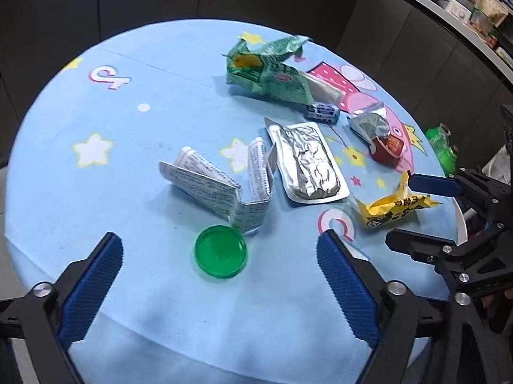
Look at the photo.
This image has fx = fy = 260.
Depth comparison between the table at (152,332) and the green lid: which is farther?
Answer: the green lid
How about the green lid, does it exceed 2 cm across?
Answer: yep
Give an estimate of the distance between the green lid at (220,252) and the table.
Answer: about 7.3 cm
